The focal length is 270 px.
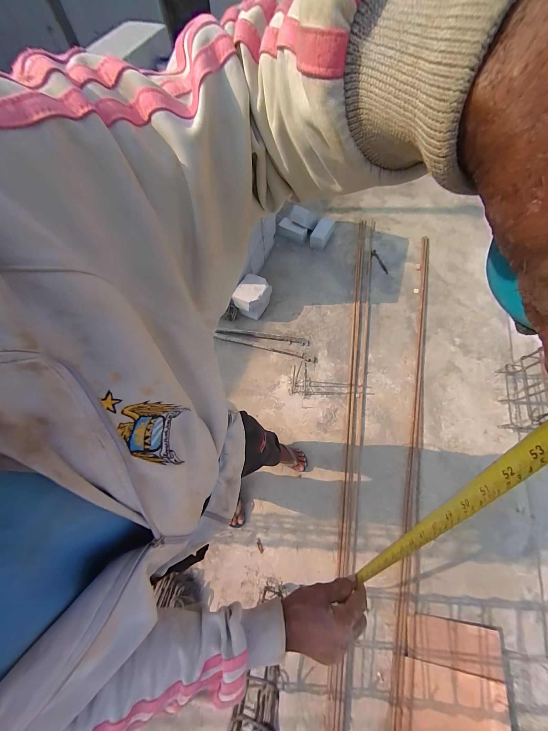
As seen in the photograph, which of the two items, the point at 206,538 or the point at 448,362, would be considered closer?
the point at 206,538

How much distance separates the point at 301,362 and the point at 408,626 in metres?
1.249

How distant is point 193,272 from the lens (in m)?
0.203

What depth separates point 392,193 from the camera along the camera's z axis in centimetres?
217.7

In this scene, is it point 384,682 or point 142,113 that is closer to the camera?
point 142,113

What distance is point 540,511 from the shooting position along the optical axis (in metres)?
1.274

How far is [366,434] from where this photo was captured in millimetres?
1411

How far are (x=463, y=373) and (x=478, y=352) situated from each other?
187 mm

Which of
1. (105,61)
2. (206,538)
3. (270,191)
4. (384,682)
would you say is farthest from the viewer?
(384,682)

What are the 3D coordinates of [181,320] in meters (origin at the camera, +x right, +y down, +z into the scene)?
(-0.077, -0.037, 0.221)

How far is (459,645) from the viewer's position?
105.8cm

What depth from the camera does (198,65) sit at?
16.0cm

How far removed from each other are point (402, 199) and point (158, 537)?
107.45 inches

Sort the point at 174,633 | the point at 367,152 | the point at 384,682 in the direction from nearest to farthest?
the point at 367,152 → the point at 174,633 → the point at 384,682

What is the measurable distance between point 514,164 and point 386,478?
1470 mm

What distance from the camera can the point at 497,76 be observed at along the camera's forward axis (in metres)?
0.065

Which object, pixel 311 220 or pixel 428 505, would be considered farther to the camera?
pixel 311 220

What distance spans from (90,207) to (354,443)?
1443 millimetres

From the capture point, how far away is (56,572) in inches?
6.53

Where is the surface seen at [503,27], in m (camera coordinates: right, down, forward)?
(0.054, -0.080, 0.063)

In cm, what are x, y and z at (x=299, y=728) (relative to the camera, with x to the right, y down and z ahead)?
(9.7, 136.9, 100.1)

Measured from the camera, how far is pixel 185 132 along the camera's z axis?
0.161 meters

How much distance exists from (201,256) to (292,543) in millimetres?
1377
